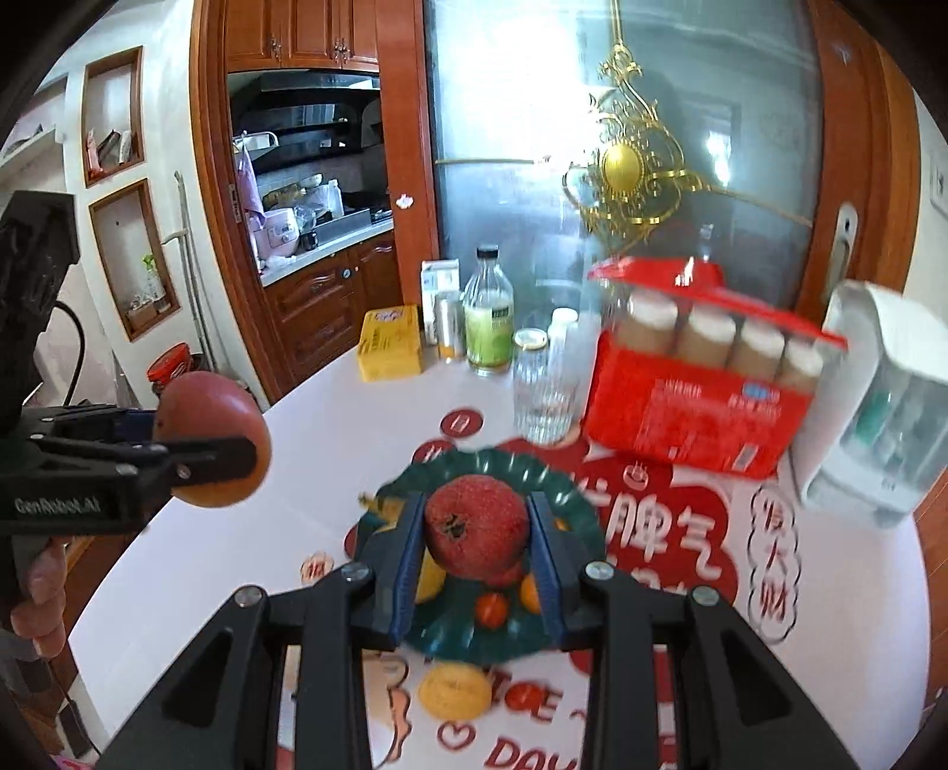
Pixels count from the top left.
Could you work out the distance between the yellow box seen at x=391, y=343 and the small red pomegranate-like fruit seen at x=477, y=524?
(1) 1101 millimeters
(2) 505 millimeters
2
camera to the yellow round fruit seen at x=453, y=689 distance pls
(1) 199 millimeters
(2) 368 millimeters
1
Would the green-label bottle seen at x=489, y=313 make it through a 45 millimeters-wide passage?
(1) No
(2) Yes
1
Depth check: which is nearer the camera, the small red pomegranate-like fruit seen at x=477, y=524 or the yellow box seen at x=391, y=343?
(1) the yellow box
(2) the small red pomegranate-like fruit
2
